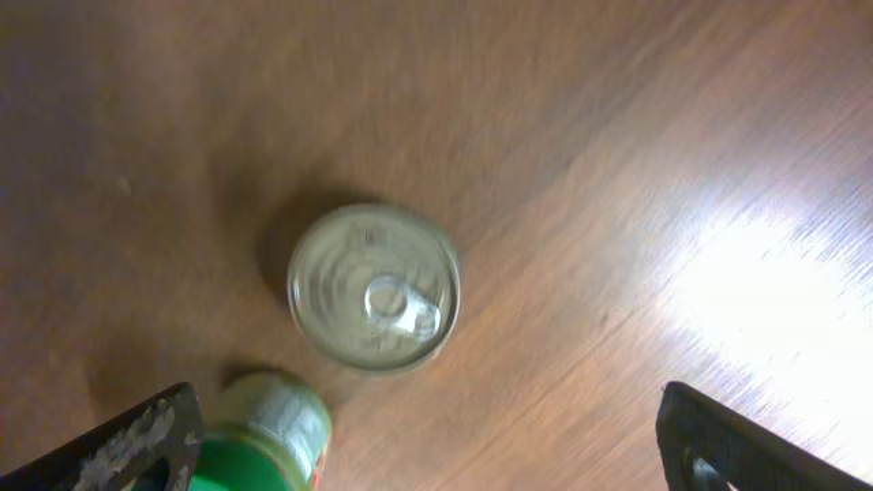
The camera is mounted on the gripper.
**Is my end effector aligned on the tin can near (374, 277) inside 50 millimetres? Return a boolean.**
True

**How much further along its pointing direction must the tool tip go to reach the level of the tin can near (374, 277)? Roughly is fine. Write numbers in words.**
Ninety-eight millimetres.

